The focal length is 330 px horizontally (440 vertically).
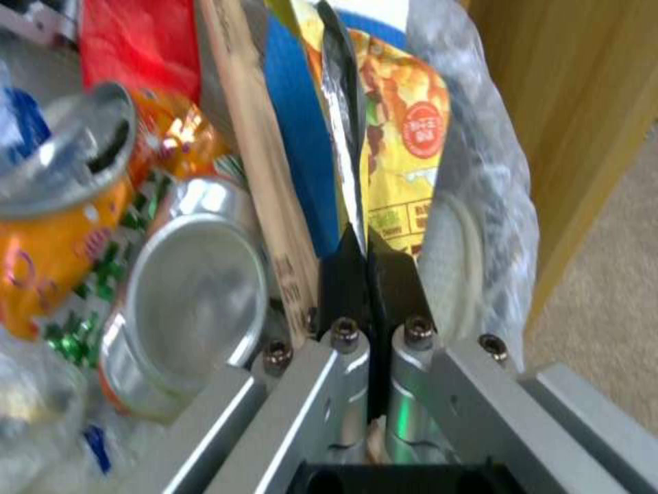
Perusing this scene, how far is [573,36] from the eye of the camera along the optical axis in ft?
1.125

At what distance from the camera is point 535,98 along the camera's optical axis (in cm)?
39.9

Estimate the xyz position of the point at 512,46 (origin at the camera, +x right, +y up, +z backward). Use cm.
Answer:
(24.5, 19.7, -44.0)

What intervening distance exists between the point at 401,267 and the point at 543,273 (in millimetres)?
351

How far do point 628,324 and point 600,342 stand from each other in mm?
64

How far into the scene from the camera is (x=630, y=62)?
284 millimetres

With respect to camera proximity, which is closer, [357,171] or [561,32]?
[357,171]

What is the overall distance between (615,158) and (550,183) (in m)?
0.078

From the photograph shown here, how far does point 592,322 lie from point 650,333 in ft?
0.268

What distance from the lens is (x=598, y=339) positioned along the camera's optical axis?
48.6 cm

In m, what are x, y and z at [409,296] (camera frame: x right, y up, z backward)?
(0.026, -0.013, -0.107)

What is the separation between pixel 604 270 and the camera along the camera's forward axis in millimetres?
563

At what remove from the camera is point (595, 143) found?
319 mm

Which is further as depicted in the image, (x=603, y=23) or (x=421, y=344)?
(x=603, y=23)

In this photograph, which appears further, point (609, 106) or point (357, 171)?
point (609, 106)

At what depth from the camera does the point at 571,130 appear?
1.141 feet

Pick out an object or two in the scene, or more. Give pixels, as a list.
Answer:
- yellow snack wrapper [401, 158]

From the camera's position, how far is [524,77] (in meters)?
0.418
